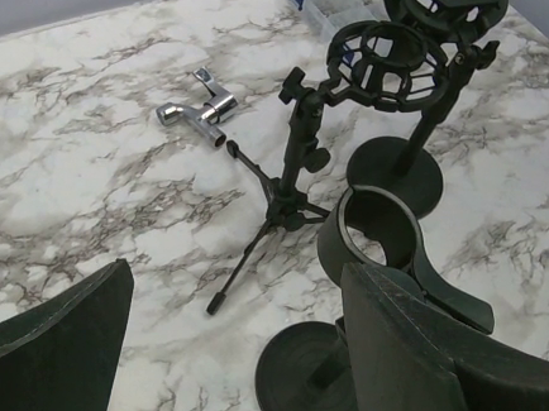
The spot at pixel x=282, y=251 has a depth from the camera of 50.4 cm.
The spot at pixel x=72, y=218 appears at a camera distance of 48.9 cm.
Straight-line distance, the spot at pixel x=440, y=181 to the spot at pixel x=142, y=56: 39.3 cm.
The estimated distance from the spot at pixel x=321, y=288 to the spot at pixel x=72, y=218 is 25.8 cm.
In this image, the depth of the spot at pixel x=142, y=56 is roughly 61.9 cm.
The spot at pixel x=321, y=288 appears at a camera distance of 48.8 cm.
